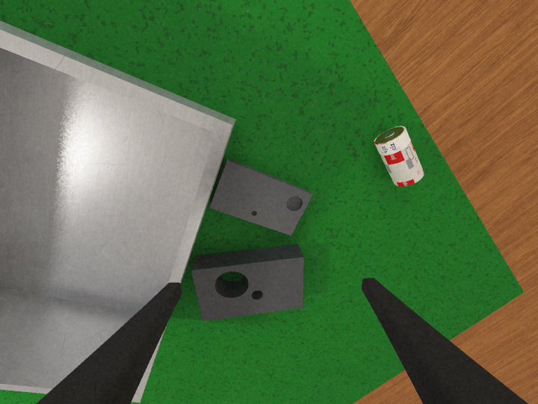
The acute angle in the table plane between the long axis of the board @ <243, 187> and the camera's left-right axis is 24 degrees.
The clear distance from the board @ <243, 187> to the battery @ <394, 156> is 8.8 cm.
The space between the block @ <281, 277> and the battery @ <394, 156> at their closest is 14.1 cm.
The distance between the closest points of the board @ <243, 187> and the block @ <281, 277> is 2.1 cm.
